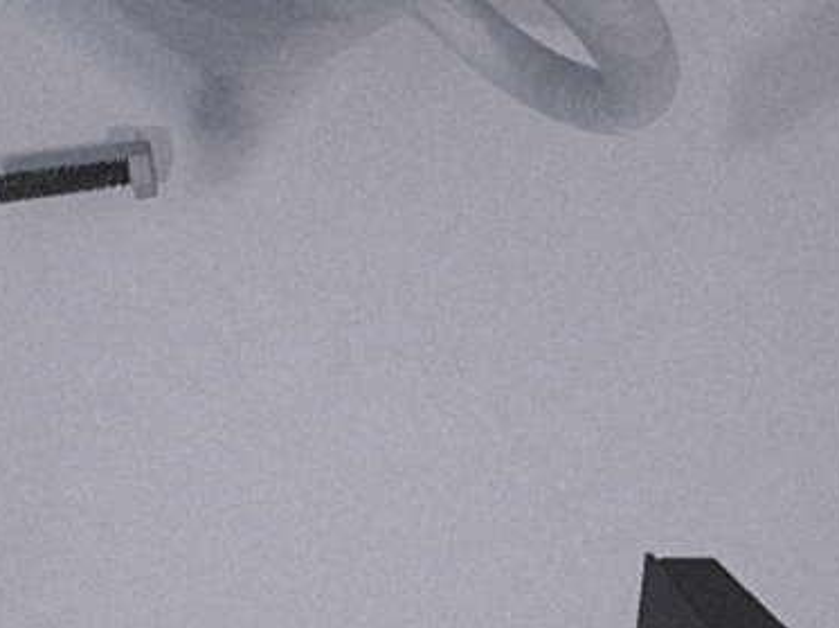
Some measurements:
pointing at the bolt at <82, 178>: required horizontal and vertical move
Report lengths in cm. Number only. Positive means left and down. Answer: [3.9, -3.7]
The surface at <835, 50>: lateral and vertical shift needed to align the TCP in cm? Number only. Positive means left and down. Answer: [-10.9, -5.9]
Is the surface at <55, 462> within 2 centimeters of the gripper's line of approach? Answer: No.
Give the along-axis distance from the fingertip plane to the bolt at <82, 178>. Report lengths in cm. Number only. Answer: 9.0
